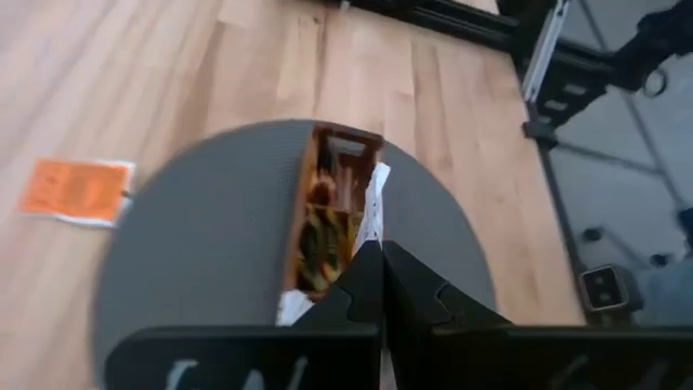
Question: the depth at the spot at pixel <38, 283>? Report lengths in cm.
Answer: 26.6 cm

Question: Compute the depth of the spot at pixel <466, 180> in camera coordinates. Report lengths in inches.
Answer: 17.5 in

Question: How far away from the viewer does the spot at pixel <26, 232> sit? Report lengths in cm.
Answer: 28.0 cm

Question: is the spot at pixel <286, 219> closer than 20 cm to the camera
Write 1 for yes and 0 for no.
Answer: 0

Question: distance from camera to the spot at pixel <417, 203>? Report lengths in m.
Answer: 0.404 m

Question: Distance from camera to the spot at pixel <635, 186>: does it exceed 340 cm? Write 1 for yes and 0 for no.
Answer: 0

